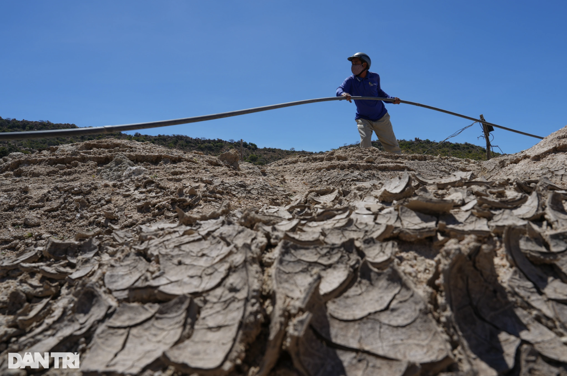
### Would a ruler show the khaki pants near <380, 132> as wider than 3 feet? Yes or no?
No

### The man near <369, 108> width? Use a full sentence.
The man near <369, 108> is roughly 1.6 feet across.

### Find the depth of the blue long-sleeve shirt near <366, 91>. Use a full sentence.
The blue long-sleeve shirt near <366, 91> has a depth from the camera of 15.1 feet.

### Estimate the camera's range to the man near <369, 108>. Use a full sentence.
The man near <369, 108> is at a depth of 15.3 feet.

